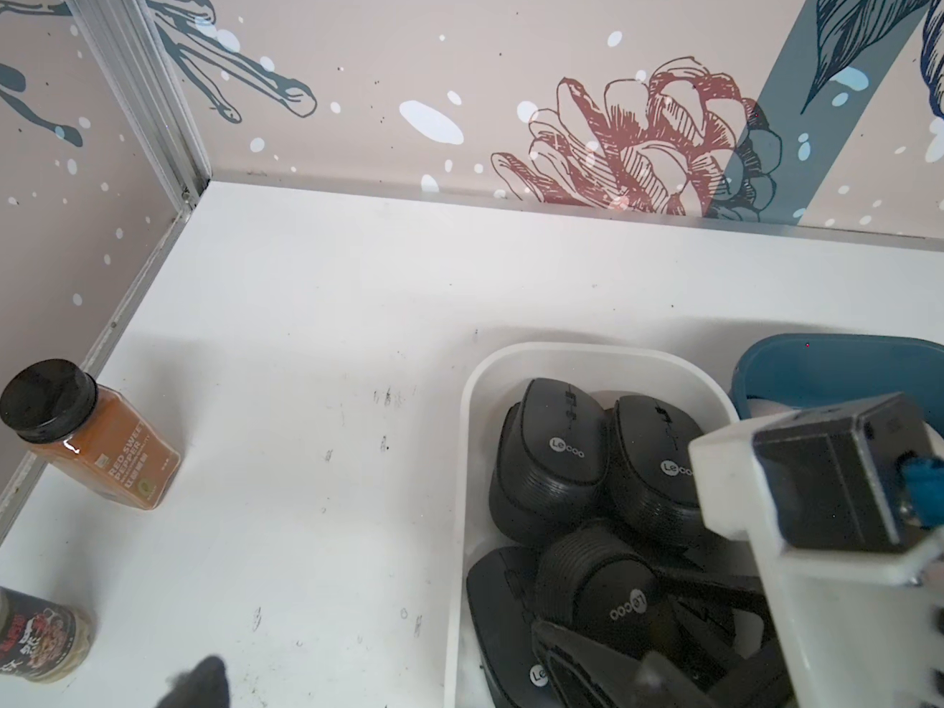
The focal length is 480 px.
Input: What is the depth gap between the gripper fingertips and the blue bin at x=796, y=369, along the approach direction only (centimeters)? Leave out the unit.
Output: 23.6
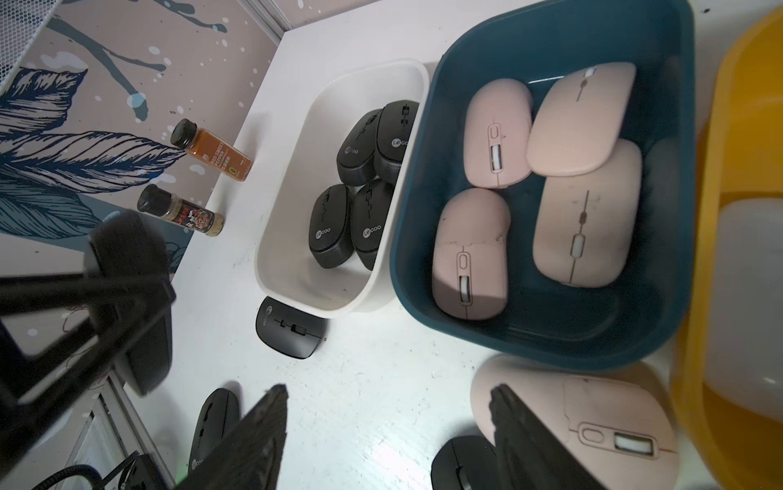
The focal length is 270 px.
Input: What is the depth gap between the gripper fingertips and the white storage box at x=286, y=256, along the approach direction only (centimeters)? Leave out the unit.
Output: 21.5
